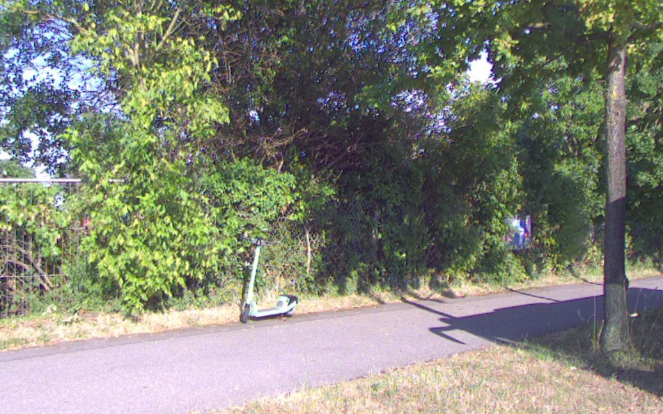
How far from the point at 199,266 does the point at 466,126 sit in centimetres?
788

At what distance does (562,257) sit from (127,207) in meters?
15.3

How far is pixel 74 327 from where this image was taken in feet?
25.8

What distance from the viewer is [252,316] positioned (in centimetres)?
981

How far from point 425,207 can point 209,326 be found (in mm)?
7292

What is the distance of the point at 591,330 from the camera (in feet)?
34.2

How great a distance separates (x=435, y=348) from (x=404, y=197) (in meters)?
6.41

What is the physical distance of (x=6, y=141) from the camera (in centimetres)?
1055

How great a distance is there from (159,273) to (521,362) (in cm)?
421

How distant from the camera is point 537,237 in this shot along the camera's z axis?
20.3 m

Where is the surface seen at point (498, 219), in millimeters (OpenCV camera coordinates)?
(3914, 311, 17325)

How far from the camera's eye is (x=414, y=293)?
13.9 meters

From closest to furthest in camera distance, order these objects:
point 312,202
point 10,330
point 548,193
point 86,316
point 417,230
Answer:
point 10,330 < point 86,316 < point 312,202 < point 417,230 < point 548,193

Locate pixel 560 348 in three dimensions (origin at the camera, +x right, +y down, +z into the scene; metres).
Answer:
(2.64, 1.60, 8.53)

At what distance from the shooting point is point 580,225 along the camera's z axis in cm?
2354

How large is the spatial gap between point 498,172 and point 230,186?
689 centimetres

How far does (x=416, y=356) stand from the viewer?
25.1ft

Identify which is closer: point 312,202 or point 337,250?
point 312,202

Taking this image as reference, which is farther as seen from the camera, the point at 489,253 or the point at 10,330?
the point at 489,253

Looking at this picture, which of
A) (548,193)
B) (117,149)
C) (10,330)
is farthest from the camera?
(548,193)

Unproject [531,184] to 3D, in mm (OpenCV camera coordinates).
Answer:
(5419, -582, 20320)

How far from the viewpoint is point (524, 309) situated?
12897mm
